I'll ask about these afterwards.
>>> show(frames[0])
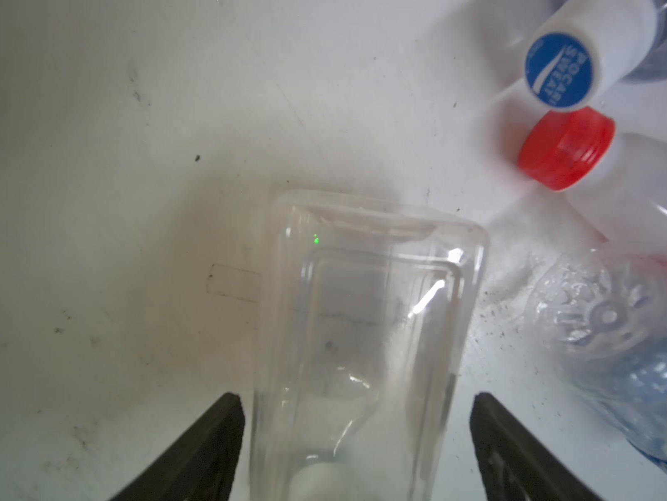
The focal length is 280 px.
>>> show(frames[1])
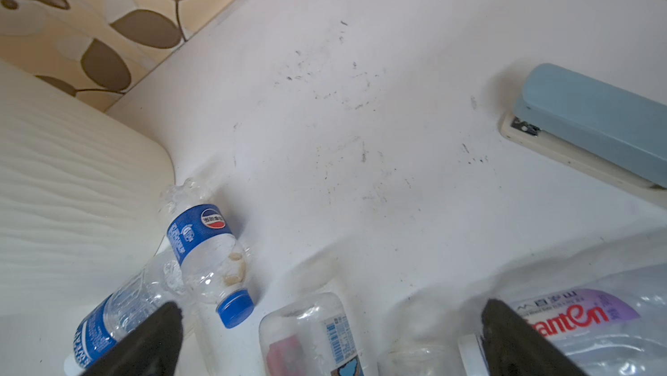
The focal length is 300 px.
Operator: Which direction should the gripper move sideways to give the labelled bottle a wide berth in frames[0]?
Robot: left
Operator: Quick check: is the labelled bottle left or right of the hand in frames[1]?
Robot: right
